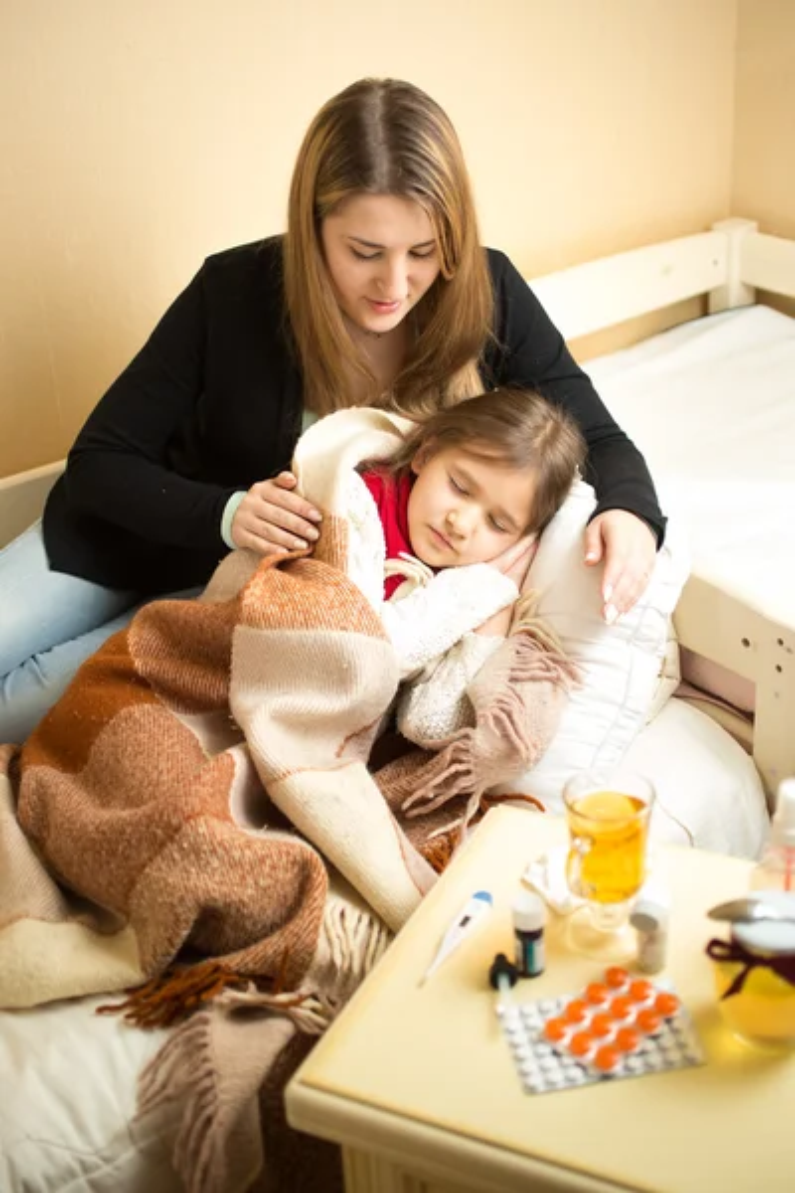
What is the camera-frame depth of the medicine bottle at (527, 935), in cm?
97.2
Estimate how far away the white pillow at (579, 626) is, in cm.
145.8
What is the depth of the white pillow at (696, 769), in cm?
148.9
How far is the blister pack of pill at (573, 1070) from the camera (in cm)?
91.8
